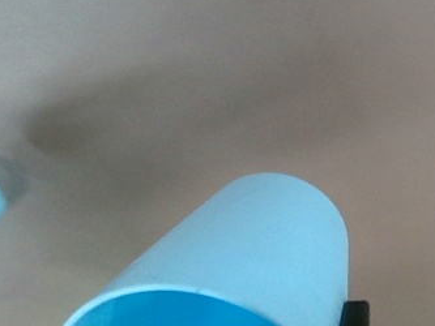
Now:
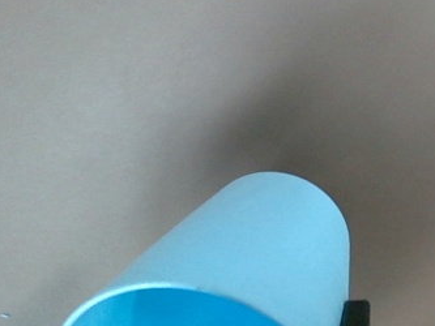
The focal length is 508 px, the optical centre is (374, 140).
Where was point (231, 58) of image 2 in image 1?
[3, 16]
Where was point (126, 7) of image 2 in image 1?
out of view
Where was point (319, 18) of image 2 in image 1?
[90, 10]
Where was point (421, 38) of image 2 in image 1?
[182, 56]
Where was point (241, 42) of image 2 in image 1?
[13, 6]
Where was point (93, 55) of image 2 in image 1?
out of view
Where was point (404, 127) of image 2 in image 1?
[161, 121]
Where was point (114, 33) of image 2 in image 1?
out of view
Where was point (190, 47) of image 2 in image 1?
out of view
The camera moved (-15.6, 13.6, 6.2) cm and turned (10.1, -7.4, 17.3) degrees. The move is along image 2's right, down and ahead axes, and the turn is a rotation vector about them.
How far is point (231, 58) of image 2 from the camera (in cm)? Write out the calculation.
In image 1: (3, 16)
Lens distortion: too large to triangulate
Estimated depth ~ 42.9 cm
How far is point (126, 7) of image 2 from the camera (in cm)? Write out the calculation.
In image 1: out of view, so can't triangulate
Estimated depth ~ 41.2 cm
